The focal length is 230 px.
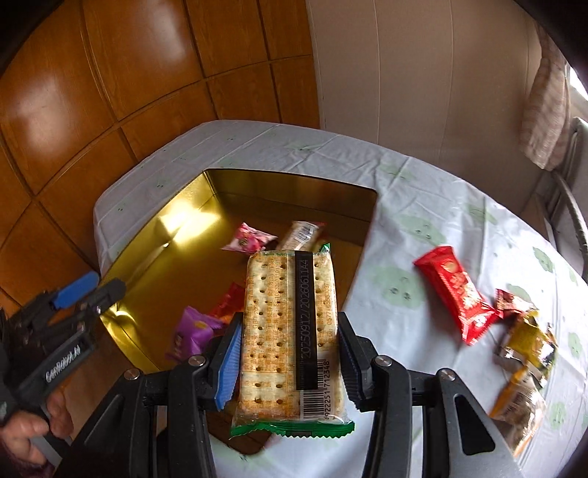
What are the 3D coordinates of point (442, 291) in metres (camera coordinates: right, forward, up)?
(0.159, 0.193, -0.036)

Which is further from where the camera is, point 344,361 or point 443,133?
point 443,133

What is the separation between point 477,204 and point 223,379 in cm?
41.5

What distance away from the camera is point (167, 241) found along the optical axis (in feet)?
1.01

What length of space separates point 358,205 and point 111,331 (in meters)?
0.32

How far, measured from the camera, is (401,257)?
233 mm

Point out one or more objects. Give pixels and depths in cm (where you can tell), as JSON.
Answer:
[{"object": "white tablecloth", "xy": [423, 221], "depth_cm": 26.1}, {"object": "chair", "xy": [566, 206]}, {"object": "gold tin box", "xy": [147, 254], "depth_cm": 28.3}, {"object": "orange-trimmed bag", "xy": [518, 405]}, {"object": "red packet", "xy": [456, 294], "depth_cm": 18.1}, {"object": "yellow bag", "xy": [529, 342]}]

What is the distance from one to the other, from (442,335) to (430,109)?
1.19m

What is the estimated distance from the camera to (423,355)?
16.8 centimetres

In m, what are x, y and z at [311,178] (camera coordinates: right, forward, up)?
(0.027, 0.265, 0.096)

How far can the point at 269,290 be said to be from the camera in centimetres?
11.2

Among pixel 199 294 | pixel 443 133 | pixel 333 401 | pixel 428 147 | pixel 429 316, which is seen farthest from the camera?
pixel 428 147

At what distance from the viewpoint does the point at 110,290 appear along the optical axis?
135 millimetres

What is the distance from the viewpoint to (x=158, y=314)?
9.32 inches

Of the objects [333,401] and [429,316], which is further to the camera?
[429,316]

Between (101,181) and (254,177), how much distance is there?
2.142 ft

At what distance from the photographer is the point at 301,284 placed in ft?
0.37

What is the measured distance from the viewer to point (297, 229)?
0.25 m
